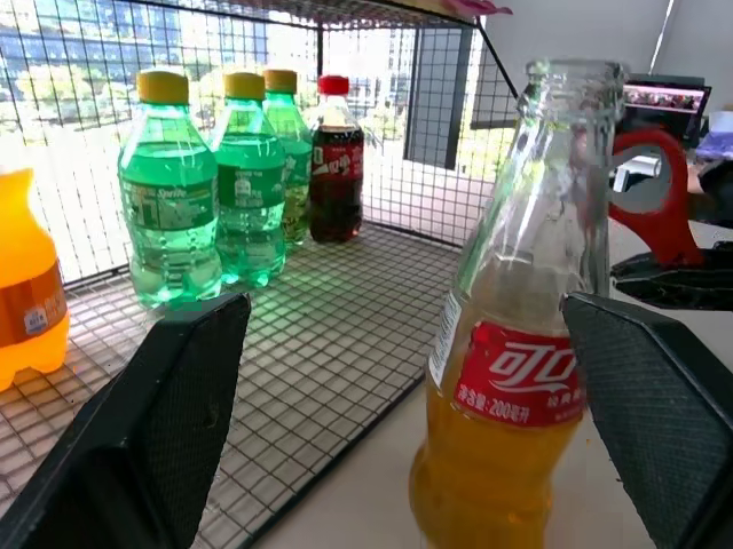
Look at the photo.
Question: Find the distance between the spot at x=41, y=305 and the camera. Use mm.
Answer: 244 millimeters or so.

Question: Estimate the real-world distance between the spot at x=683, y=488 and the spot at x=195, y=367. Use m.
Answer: Somewhere around 0.073 meters.

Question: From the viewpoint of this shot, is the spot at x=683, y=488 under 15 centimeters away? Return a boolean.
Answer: True

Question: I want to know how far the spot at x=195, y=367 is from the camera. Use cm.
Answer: About 7.1 centimeters.

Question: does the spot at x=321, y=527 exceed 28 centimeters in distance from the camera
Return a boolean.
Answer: False

